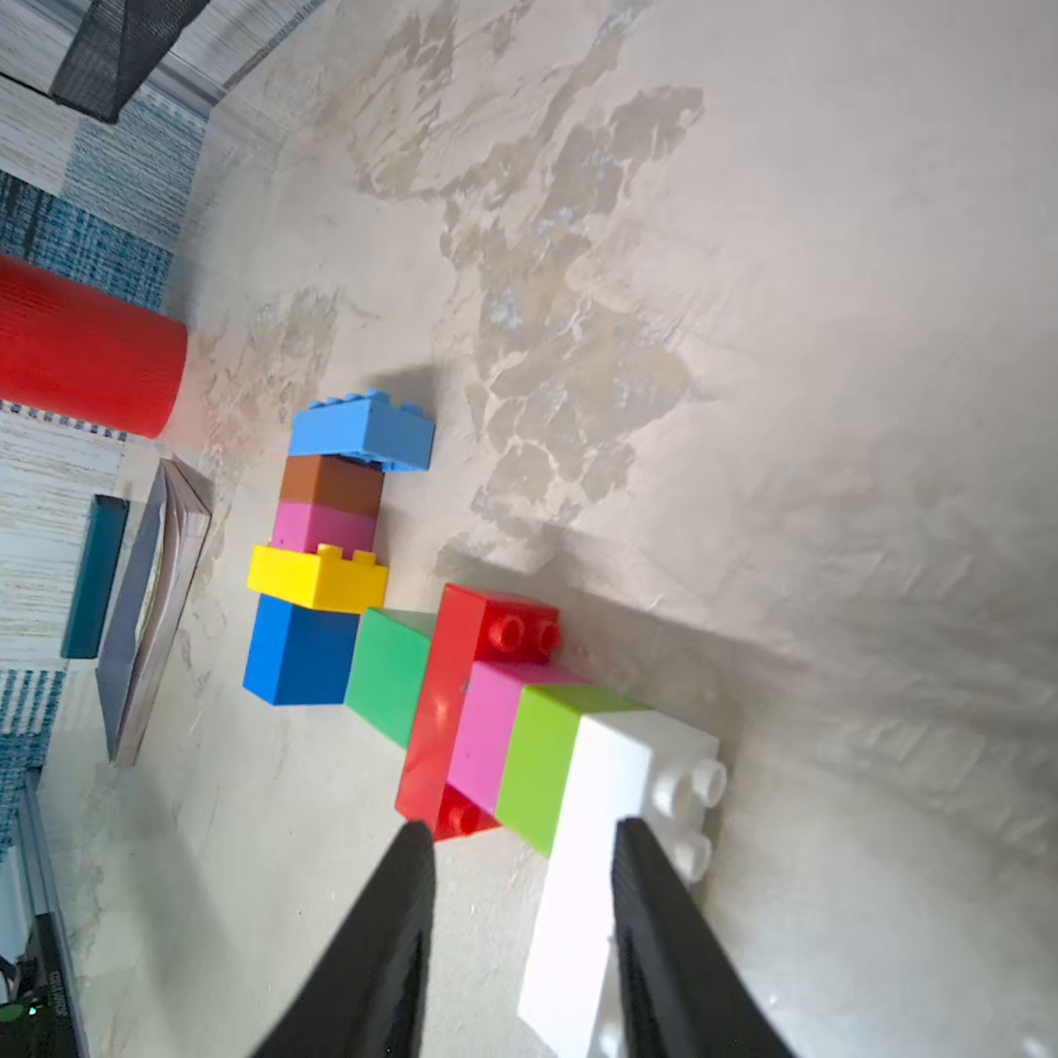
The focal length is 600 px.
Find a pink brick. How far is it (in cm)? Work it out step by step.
Location: (306, 526)
Edge pixels: (274, 524), (374, 536)
Apparent span = sqrt((374 - 274)**2 + (536 - 524)**2) = 101 px
Physical span ~ 4.3 cm
Depth = focal length * physical span / apparent span = 600 * 4.3 / 101 = 25.5 cm
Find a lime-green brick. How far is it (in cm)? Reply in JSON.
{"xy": [553, 707], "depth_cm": 14.1}
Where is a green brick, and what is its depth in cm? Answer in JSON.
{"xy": [394, 637], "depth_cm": 19.2}
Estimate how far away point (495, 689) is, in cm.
15.5
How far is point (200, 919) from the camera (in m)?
0.316
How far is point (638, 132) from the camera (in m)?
0.202
